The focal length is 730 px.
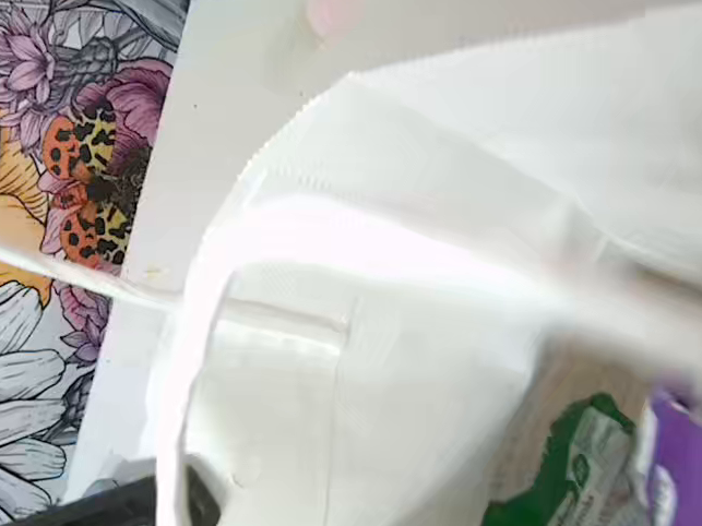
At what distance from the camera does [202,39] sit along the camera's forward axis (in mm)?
660

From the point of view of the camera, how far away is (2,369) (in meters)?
0.636

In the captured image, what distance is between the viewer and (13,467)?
2.138 ft

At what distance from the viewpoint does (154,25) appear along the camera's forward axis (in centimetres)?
71.1

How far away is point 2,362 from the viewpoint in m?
0.636

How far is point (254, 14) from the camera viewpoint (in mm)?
624

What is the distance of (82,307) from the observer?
0.688 meters

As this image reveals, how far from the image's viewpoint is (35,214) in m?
0.645
